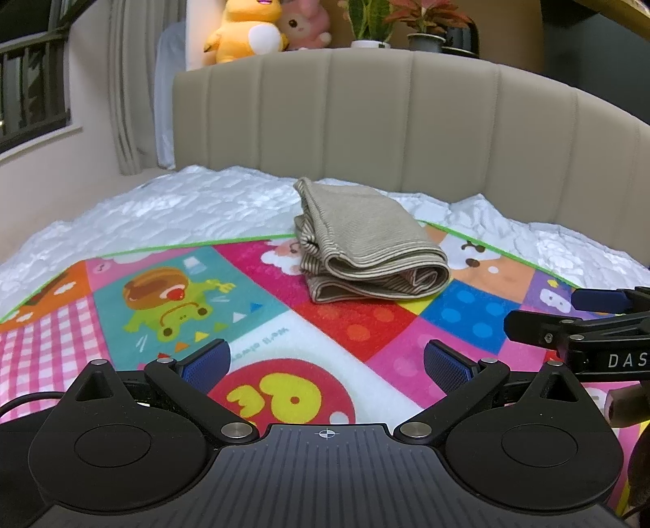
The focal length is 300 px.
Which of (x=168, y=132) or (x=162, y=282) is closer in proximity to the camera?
(x=162, y=282)

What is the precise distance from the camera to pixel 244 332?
284 mm

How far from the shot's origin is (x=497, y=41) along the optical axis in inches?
28.28

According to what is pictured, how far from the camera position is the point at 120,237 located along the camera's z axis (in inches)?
18.13

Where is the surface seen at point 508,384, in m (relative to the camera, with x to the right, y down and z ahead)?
(0.057, 0.036, 0.078)

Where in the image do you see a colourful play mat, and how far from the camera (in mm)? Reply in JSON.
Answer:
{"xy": [358, 337], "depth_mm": 287}

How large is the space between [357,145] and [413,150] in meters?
0.13

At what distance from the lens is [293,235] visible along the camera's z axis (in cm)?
45.0

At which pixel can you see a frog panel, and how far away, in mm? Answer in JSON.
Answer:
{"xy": [170, 300], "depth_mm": 321}

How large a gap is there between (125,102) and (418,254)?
1655 mm

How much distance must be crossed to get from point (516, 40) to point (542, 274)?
3.069 ft

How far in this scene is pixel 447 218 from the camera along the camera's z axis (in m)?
0.53

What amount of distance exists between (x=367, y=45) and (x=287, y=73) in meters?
0.35

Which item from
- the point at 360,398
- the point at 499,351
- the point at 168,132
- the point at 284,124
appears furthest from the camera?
the point at 168,132

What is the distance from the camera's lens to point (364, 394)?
233 mm

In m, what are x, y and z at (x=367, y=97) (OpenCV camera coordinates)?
(0.089, -0.371, 0.583)

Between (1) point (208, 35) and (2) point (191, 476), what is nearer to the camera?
(2) point (191, 476)

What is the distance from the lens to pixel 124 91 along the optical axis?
112.6 cm

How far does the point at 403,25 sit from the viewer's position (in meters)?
0.75
